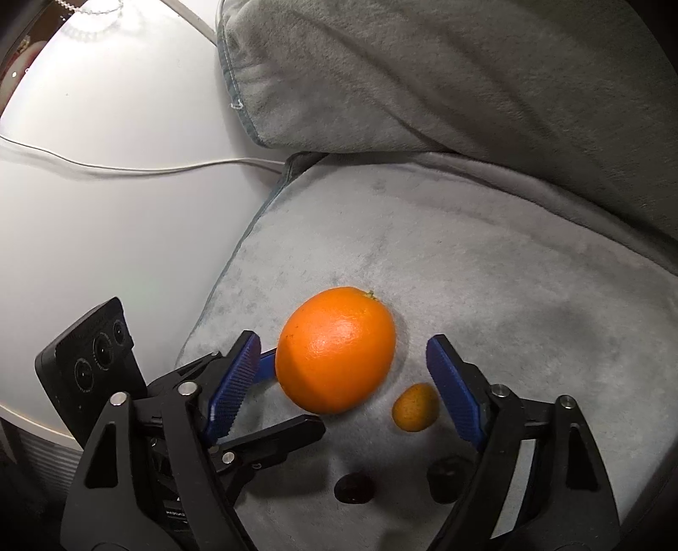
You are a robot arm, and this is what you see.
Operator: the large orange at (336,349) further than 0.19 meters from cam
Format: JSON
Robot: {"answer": false}
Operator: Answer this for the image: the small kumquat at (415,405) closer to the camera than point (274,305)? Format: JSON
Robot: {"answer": true}
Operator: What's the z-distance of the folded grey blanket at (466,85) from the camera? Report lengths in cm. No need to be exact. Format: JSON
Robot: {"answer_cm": 10}
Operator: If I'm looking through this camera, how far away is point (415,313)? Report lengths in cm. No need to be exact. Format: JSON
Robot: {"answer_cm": 15}
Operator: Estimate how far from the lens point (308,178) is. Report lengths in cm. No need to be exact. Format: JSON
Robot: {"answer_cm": 27}
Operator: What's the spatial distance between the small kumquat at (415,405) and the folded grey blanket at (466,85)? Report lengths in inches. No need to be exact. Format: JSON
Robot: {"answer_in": 6}
